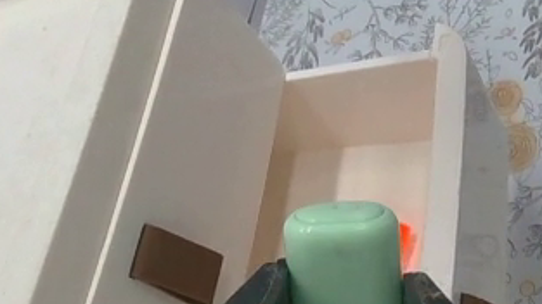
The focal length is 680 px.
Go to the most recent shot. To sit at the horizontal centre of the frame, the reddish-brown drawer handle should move right.
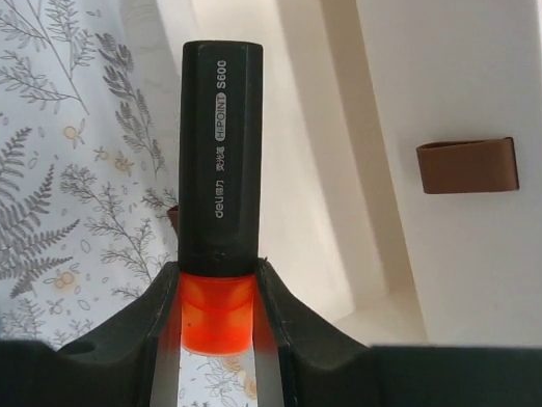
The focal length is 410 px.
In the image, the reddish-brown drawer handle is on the right.
